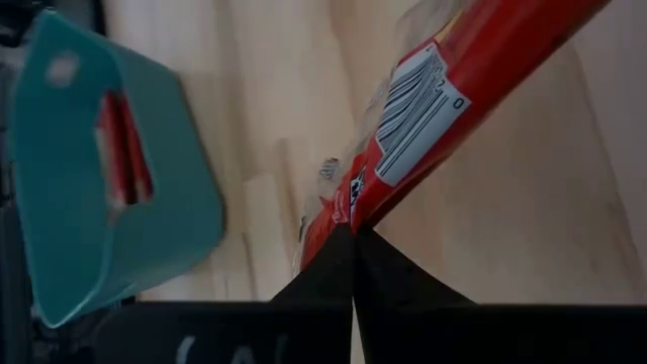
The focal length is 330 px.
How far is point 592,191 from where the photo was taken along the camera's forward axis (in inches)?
6.76

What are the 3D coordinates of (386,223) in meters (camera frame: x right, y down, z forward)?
(0.044, 0.028, 0.237)

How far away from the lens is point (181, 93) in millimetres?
386

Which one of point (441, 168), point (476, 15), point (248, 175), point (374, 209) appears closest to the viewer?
point (476, 15)

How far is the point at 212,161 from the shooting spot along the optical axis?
351 millimetres

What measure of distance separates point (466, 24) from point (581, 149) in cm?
15.3

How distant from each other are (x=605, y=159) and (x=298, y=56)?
0.755 ft

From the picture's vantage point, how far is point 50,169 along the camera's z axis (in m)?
0.38

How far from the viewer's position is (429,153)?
82 mm

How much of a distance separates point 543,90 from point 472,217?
0.274 feet

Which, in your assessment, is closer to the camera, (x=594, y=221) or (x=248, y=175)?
(x=594, y=221)

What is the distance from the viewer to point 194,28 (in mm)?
378

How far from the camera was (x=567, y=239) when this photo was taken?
177 mm

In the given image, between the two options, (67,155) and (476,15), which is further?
(67,155)

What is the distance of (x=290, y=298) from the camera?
6.0 centimetres

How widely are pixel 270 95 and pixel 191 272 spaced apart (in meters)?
0.22

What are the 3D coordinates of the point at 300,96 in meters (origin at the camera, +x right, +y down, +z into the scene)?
(-0.022, -0.077, 0.285)
